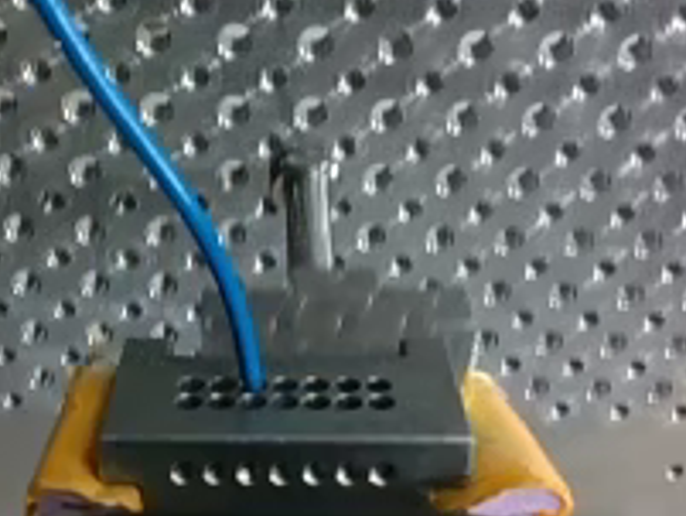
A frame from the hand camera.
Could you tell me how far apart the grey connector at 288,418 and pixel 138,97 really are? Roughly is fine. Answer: 17 cm
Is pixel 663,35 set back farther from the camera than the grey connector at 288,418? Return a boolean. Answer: true
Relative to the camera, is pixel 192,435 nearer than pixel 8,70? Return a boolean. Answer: true
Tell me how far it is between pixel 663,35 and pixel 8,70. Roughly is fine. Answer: 16 cm
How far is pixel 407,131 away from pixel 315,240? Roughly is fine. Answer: 4 cm
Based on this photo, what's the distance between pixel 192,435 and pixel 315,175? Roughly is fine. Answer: 17 cm
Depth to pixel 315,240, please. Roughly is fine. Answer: 26 cm
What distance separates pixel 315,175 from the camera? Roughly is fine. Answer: 27 cm
